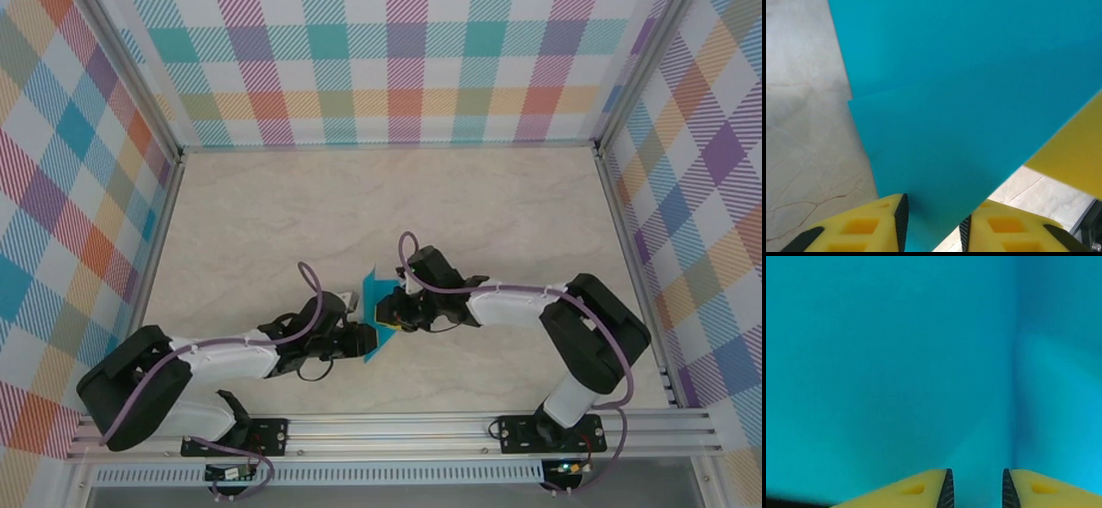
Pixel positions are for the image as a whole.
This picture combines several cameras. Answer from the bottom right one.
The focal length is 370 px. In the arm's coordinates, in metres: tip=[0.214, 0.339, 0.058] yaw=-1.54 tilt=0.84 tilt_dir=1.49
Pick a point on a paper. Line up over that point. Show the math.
Paper: pixel (910, 288)
Spot straight below the gripper: (1079, 420)
Error right in the picture ≈ -0.029 m
Error up in the picture ≈ 0.046 m
Picture right, in the arm's axes = (cos(yaw), sin(yaw)) = (cos(-1.54), sin(-1.54)) = (0.031, -1.000)
Picture up, in the arm's axes = (-sin(yaw), cos(yaw)) = (1.000, 0.031)
Move = error right * picture right + error up * picture up = -0.029 * (0.031, -1.000) + 0.046 * (1.000, 0.031) = (0.045, 0.030) m
Target = tip + move = (0.214, 0.339) + (0.045, 0.030) = (0.259, 0.369) m
Distance to move = sqrt(0.045^2 + 0.030^2) = 0.054 m
Lined up already (within 0.02 m)? 0.054 >= 0.02, so no
